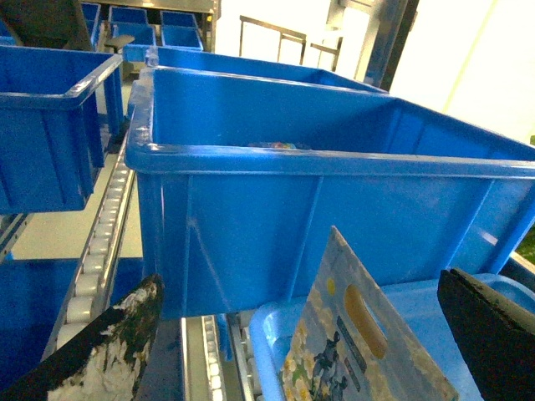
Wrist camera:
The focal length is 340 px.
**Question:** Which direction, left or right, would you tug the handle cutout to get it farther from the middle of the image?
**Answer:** right

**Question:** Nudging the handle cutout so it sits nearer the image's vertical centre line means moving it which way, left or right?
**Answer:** left

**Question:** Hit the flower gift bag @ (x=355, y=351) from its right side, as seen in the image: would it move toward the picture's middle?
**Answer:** yes

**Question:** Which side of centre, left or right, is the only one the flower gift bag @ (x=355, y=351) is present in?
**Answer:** right

